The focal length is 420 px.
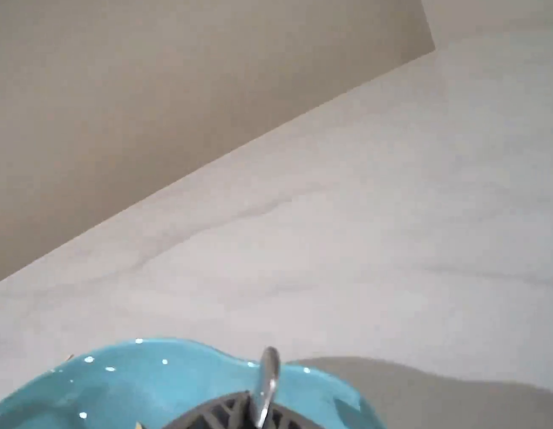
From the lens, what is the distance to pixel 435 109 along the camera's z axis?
0.514 m

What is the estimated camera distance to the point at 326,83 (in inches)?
37.38

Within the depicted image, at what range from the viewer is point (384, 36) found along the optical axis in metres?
0.963

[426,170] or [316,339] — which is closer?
[316,339]

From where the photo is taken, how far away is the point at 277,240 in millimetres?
359

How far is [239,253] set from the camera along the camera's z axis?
36.4 centimetres

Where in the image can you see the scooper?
(268, 376)

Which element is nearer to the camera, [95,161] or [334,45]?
[95,161]

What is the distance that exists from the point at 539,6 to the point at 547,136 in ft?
1.832

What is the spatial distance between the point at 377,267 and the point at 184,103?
27.62 inches

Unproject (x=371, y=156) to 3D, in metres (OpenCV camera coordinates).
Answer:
(0.101, -0.063, 0.453)

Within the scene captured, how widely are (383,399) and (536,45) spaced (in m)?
0.675

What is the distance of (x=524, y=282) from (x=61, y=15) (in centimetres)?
85.9

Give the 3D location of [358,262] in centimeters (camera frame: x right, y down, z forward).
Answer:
(5.5, 3.0, 27.4)

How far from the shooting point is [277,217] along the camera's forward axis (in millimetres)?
406

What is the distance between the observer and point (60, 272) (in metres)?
0.556

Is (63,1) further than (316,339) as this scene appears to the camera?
Yes

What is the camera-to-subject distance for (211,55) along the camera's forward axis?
0.858 metres
